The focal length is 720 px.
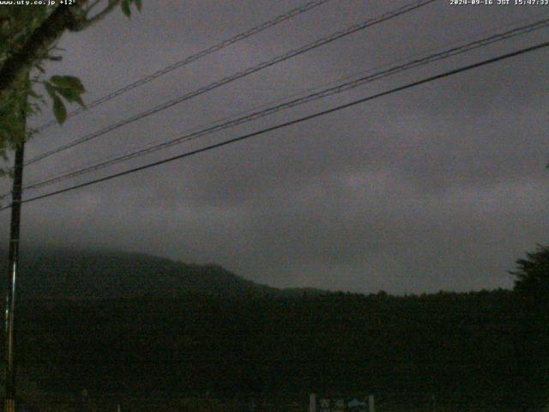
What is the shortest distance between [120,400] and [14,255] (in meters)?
9.03

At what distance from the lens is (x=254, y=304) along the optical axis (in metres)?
26.6

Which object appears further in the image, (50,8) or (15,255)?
(15,255)

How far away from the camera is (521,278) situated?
1692 cm

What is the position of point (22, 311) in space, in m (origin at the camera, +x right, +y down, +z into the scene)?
(-10.32, 4.31, 29.52)

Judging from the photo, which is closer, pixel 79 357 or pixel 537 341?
pixel 537 341

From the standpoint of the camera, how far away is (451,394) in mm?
21797

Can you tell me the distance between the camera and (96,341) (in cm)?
2753

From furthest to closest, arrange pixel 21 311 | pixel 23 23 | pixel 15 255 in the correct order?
1. pixel 21 311
2. pixel 15 255
3. pixel 23 23

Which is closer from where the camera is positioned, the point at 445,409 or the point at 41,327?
the point at 445,409

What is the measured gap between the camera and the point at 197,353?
2616cm

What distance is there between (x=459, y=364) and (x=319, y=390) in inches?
180

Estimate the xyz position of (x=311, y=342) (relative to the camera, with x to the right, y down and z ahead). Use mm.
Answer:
(1299, 4763, 25078)

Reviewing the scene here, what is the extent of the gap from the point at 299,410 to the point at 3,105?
57.0ft

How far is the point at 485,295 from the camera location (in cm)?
2352

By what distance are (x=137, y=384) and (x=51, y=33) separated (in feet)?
74.9

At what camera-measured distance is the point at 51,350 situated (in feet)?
89.5

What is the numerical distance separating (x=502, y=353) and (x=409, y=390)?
3.13m

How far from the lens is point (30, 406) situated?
68.8ft

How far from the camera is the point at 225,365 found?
25.4 m

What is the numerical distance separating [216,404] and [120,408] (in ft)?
10.5

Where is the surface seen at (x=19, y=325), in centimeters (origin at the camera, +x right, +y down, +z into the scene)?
(-986, 462, 2783)

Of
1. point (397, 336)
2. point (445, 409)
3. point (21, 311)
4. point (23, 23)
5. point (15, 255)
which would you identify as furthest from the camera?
point (21, 311)
